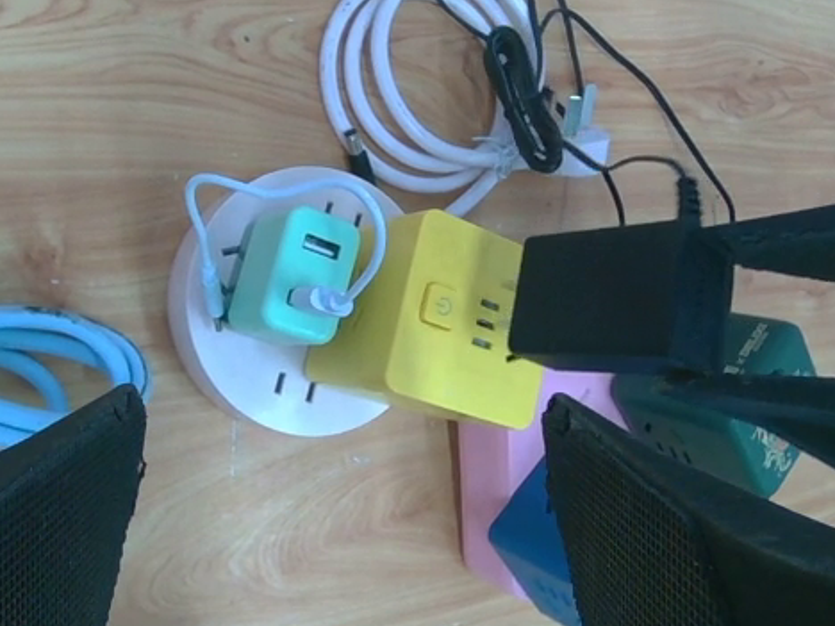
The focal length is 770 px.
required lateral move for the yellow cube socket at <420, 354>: Right
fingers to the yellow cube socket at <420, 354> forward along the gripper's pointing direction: 58 mm
